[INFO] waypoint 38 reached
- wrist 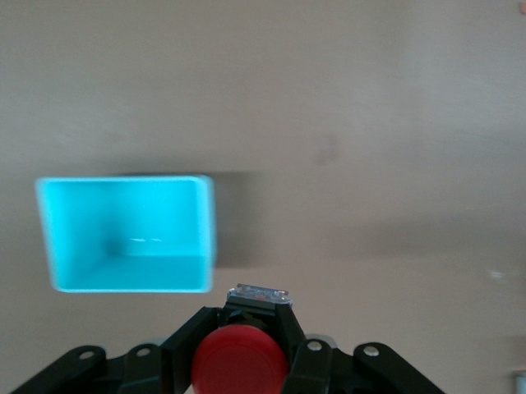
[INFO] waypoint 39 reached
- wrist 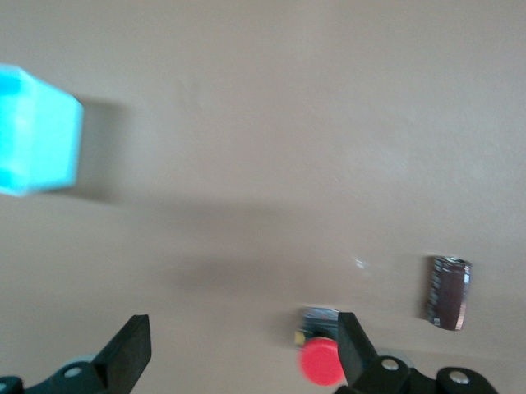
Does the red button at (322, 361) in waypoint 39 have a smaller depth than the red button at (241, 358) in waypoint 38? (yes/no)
no
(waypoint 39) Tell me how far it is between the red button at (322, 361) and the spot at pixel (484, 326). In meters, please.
0.174 m
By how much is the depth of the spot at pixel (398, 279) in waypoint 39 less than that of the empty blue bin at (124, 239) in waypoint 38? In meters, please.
0.050 m
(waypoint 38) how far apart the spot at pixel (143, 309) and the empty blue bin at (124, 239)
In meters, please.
0.089 m
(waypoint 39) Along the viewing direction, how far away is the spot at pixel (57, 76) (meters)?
0.350 m
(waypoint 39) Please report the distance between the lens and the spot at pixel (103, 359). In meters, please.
0.114 m
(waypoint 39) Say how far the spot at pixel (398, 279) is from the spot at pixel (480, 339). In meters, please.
0.097 m
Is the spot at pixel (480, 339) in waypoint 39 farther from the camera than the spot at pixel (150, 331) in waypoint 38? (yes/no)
no
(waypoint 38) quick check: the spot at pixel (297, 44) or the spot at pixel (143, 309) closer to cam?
the spot at pixel (297, 44)
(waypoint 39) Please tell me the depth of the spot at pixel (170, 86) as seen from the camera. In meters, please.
0.332 m
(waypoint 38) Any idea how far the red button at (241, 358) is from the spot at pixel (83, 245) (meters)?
0.268 m
